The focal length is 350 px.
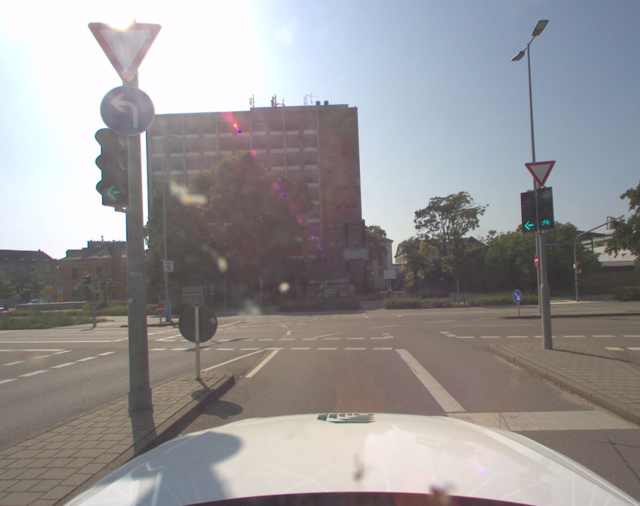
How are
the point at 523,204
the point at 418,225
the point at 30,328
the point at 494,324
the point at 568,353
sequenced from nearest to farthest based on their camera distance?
the point at 568,353 < the point at 523,204 < the point at 494,324 < the point at 30,328 < the point at 418,225

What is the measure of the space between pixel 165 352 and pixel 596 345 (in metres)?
10.1

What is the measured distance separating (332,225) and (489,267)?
129ft

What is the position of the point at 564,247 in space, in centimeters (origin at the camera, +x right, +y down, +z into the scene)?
(2303, -45, 3144)

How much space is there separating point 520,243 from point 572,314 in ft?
69.6

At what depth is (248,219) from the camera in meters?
51.8

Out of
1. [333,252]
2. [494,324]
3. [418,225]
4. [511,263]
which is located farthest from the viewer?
[333,252]

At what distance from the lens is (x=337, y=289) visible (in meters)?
41.1

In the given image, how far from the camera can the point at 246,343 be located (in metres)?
10.3

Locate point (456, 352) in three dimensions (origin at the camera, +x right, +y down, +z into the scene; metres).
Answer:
(2.93, 2.11, 7.14)

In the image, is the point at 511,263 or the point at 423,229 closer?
the point at 511,263

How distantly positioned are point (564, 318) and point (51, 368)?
1732cm

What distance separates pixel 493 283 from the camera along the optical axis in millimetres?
42959

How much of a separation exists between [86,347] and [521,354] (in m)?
12.5

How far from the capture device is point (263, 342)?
10.3 metres

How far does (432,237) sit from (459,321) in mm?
49052

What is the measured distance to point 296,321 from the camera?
63.9 feet

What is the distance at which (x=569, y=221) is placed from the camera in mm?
33414

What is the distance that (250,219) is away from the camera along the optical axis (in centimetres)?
4892

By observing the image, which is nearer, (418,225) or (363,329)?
(363,329)

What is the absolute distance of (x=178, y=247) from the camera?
42.2 m

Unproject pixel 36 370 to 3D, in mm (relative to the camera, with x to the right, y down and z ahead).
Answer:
(-6331, 2605, 8005)

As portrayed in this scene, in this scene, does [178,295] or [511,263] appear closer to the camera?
[511,263]
